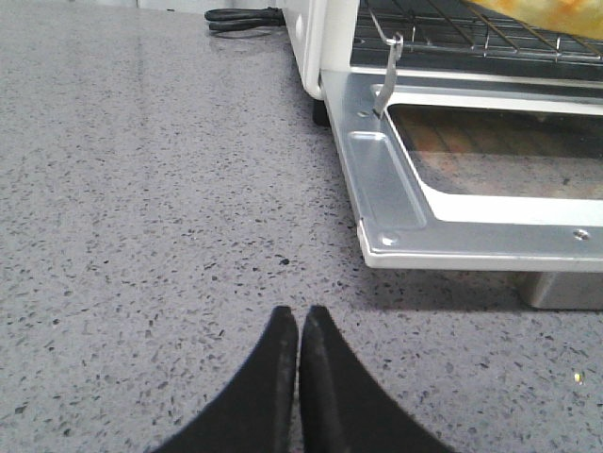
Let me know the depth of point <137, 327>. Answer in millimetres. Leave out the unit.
171

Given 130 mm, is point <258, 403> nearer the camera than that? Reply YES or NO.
YES

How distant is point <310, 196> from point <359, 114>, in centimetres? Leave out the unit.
4.9

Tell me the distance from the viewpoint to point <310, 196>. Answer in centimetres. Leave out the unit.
24.6

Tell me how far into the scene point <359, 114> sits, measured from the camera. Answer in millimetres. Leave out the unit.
240

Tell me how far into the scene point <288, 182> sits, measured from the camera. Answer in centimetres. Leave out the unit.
25.6

